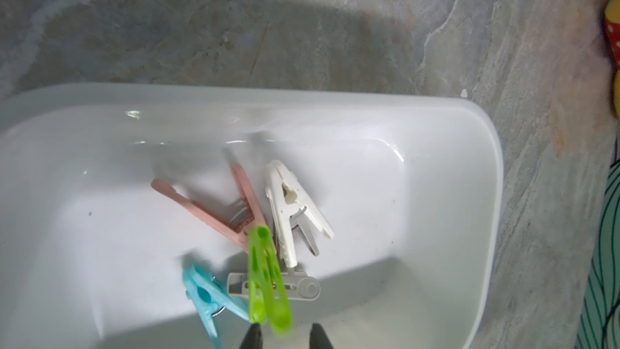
### Fingertips to the pink clothespin seen at column 235, row 233: how far in m? Reply in plain English.
The gap is 0.068 m.

### Please find the distance between the white clothespin seen at column 292, row 205 and the gripper's fingertips. Answer in m. Reply in plain English.
That's about 0.069 m.

### In 3D, how far are the fingertips from the teal clothespin seen at column 210, row 298 in m? Reply in plain English.
It's 0.077 m.

